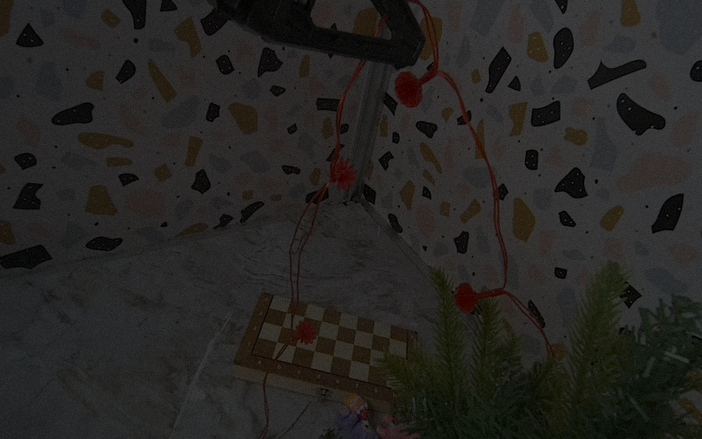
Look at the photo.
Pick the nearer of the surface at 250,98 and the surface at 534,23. It's the surface at 534,23.
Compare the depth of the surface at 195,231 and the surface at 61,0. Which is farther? The surface at 195,231 lies farther out.
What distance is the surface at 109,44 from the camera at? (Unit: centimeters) Maybe 57.0 cm.
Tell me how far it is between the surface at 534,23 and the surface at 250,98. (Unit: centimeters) 43.8 cm
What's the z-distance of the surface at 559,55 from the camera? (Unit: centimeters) Looks like 54.3 cm.
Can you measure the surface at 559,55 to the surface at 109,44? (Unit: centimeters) About 57.6 cm, straight-line.
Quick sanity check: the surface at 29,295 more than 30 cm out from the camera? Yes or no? yes
